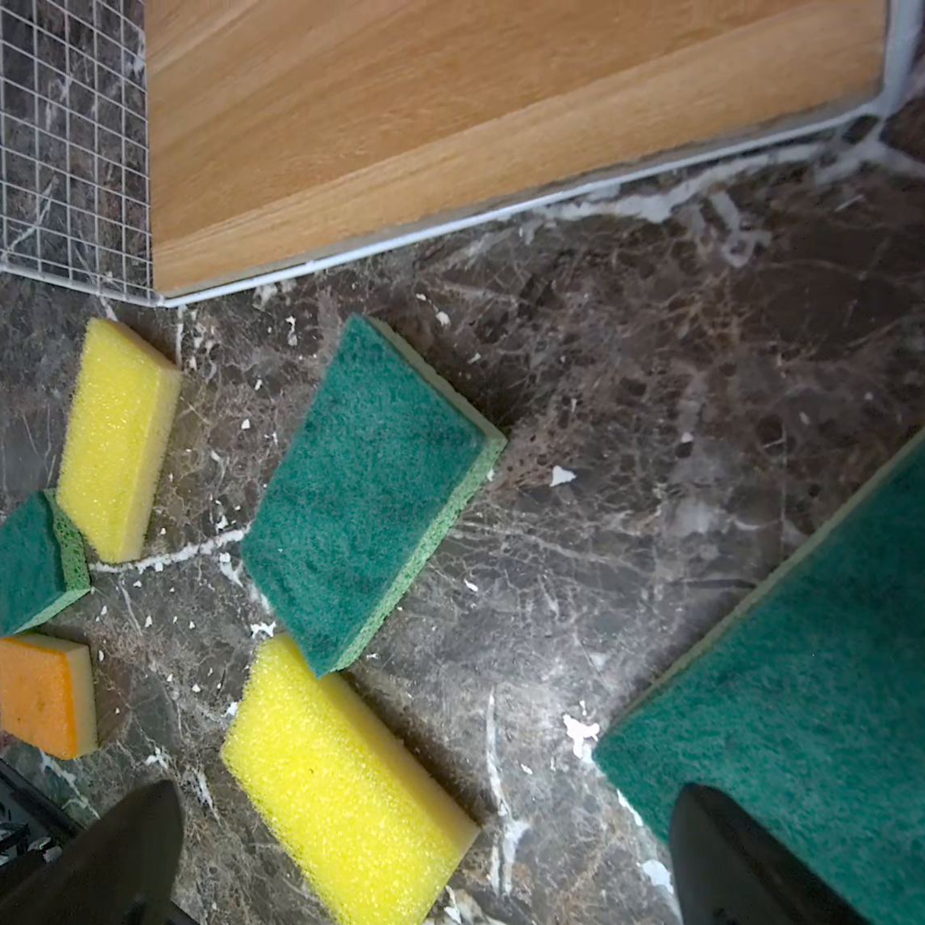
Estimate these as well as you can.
(1) What's the left-right, up-down, front-back correction to get the jaws on the yellow sponge at [375, 834] (mm)?
Solution: Left: 15 millimetres; down: 112 millimetres; forward: 72 millimetres.
(2) how should u move the fingers to reach the dark green sponge at [391, 455] (side, height, depth)
[mm]
Solution: Left: 8 millimetres; up: 14 millimetres; forward: 120 millimetres.
(3) How far in front of the end effector tip, along its axis, is the small green sponge at [40, 577] (mm)?
Solution: 253 millimetres.
(4) From the fingertips, how far forward (along the gripper axis) is the small orange sponge at [40, 664] (mm)?
Solution: 236 millimetres.
(5) Which way should I jog the tool to line it up with the small green sponge at [40, 577], left or right?
Solution: Left.
(6) How far left/right must the TCP travel to sit in line with the small orange sponge at [40, 664] (mm)?
Solution: Left: 263 millimetres.
